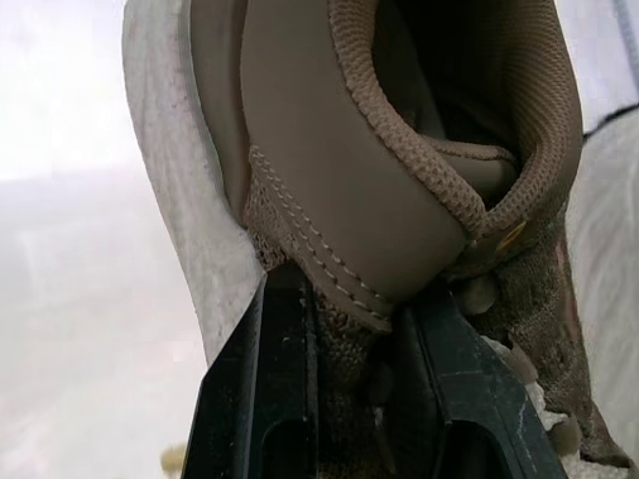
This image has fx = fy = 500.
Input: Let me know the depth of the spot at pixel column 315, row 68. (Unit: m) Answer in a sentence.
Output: The photo places the spot at pixel column 315, row 68 at a depth of 0.071 m.
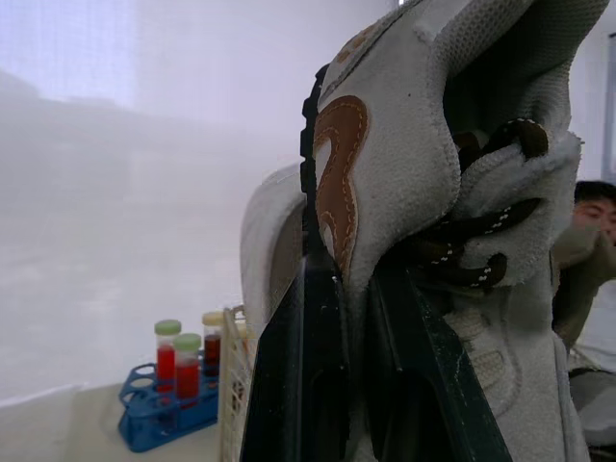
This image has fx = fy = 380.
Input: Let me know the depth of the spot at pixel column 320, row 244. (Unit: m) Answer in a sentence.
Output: The photo places the spot at pixel column 320, row 244 at a depth of 0.080 m.
